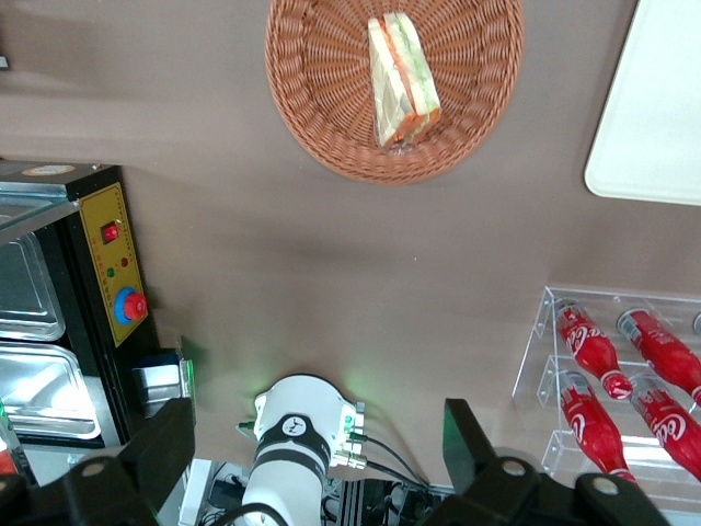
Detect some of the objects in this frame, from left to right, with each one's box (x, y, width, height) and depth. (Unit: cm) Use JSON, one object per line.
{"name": "clear plastic container", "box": [0, 233, 65, 109], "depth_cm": 63.0}
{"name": "clear plastic container", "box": [0, 342, 101, 97], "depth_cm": 72.8}
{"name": "brown wicker basket", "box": [266, 0, 258, 185], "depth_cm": 53.0}
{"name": "wrapped sandwich", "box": [368, 13, 72, 135], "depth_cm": 43.9}
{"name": "clear plastic container", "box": [513, 287, 188, 226], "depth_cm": 74.3}
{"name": "red cola bottle", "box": [554, 298, 78, 101], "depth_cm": 55.3}
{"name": "red cola bottle", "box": [558, 370, 77, 112], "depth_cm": 52.4}
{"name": "white tray", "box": [585, 0, 116, 205], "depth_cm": 54.9}
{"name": "red cola bottle", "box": [617, 309, 84, 95], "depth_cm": 56.0}
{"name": "red cola bottle", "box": [631, 373, 70, 108], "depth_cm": 53.6}

